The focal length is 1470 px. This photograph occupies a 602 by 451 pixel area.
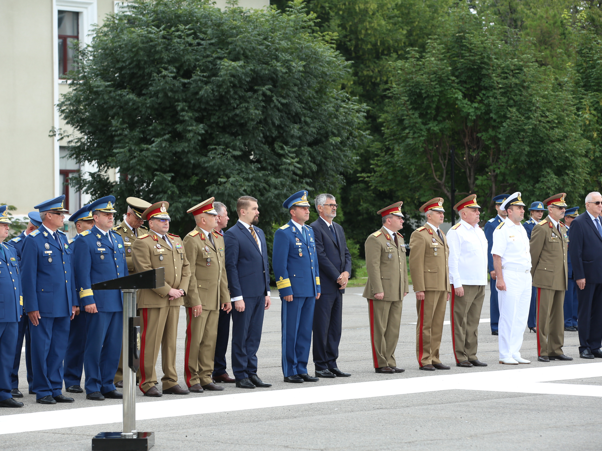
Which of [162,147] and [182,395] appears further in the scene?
[162,147]

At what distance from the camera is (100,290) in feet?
53.4

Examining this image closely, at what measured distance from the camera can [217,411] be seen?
14.0 meters

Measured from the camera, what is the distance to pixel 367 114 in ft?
228

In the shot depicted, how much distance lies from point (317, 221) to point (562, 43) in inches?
2246

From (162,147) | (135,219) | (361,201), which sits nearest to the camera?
(135,219)

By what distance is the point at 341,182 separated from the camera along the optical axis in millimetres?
51138

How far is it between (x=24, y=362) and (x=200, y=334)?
15.1ft

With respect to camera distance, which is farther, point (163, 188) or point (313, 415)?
point (163, 188)

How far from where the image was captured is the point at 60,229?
17.4 metres

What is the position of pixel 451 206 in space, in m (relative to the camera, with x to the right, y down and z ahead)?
(5.86, -0.74, 57.17)

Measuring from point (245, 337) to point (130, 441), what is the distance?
6150mm

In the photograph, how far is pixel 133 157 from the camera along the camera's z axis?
141 feet

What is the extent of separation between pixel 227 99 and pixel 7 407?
2954 cm

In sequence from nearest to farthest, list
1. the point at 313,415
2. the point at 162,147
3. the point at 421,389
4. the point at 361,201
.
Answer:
the point at 313,415
the point at 421,389
the point at 162,147
the point at 361,201

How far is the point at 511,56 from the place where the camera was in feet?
179

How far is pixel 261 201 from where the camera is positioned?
4413cm

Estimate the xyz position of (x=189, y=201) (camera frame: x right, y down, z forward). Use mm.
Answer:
(-3256, -713, 42923)

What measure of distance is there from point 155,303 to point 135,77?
2947cm

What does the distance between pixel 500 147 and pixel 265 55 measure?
40.7 ft

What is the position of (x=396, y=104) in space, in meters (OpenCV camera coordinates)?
(3.70, -4.67, 56.76)

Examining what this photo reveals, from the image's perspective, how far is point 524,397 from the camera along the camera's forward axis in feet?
48.3

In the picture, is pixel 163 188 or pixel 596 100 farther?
pixel 596 100
